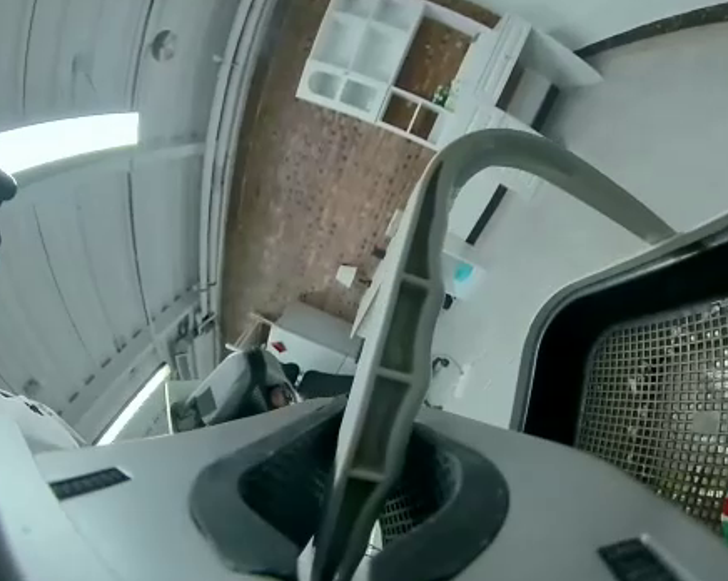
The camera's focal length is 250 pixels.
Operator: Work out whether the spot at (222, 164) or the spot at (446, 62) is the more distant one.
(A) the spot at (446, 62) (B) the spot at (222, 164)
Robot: B
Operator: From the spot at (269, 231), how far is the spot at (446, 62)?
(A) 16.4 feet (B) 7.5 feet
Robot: B
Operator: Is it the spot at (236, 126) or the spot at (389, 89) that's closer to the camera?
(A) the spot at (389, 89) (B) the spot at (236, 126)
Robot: A
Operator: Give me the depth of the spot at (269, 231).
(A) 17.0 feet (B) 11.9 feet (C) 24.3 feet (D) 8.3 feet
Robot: D
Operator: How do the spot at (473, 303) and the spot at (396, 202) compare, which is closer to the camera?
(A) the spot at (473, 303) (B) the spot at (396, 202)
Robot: A
